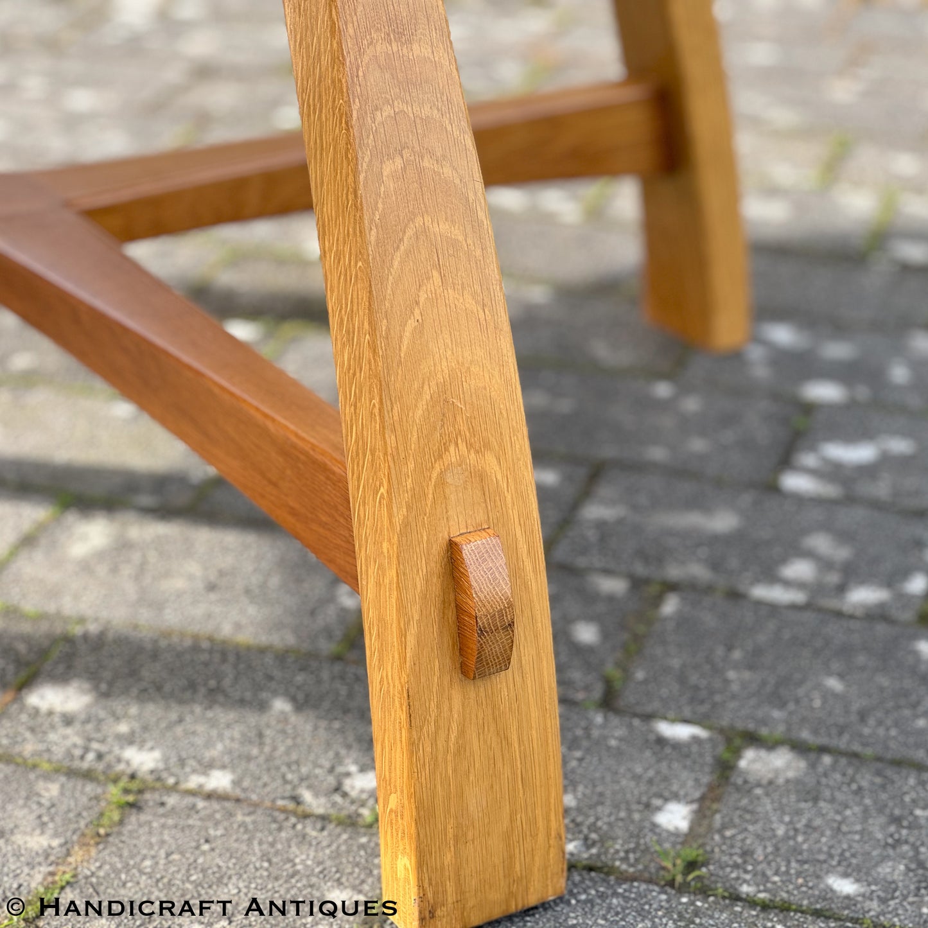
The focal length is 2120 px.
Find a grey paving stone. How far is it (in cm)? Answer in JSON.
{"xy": [655, 424], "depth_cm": 122.2}
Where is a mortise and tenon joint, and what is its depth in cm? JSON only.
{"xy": [483, 602], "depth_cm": 82.6}
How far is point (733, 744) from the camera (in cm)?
97.4
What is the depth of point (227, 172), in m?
1.119
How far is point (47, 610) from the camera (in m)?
1.058
